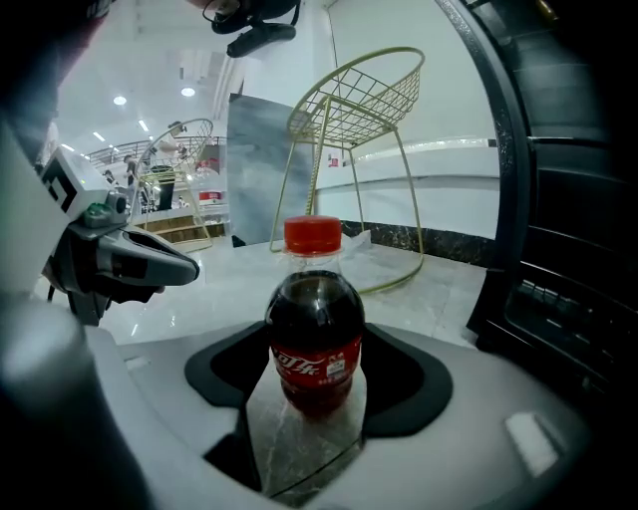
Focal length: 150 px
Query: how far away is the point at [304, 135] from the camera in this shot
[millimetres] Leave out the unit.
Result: 458
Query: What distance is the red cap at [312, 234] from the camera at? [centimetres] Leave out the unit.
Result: 7.8
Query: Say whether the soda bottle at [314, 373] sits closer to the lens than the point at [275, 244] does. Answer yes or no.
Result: yes
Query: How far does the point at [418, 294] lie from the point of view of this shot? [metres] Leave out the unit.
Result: 0.273
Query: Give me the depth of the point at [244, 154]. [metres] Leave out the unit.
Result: 0.642
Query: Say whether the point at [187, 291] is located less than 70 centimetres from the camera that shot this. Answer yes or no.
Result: yes
